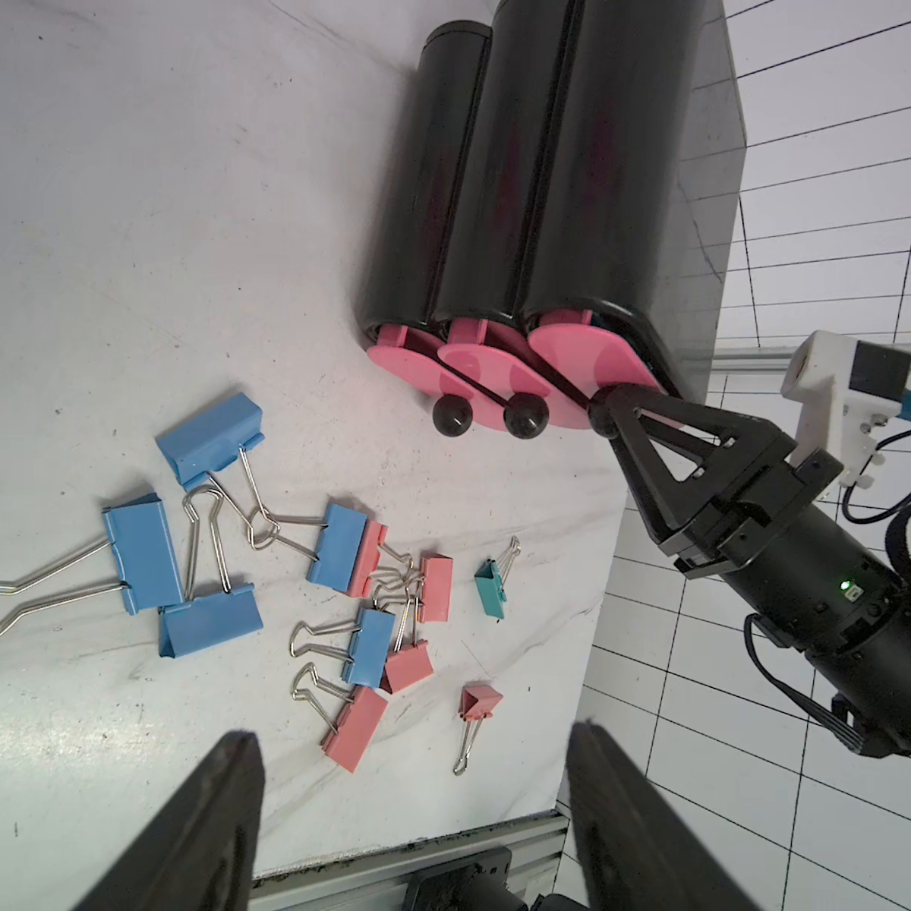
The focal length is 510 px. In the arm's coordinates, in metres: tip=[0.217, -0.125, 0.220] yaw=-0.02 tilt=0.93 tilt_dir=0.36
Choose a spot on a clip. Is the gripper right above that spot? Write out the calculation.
Clip: pixel (140, 539)
Going straight down, the gripper lands at: (33, 531)
Offset right in the image ≈ 0.038 m
Offset up in the image ≈ -0.011 m
Image right, in the arm's axes = (cos(yaw), sin(yaw)) = (cos(-0.02), sin(-0.02)) = (1.000, -0.020)
Image up, in the arm's axes = (-sin(yaw), cos(yaw)) = (0.020, 1.000)
Move = offset right × image right + offset up × image up = 0.038 × (1.000, -0.020) + (-0.011) × (0.020, 1.000) = (0.038, -0.012) m
Target = tip + move = (0.217, -0.125) + (0.038, -0.012) = (0.255, -0.137) m
Length of the move = √(0.038² + (-0.012)²) = 0.040 m
Lined up (within 0.02 m)? 0.040 ≥ 0.02, so no
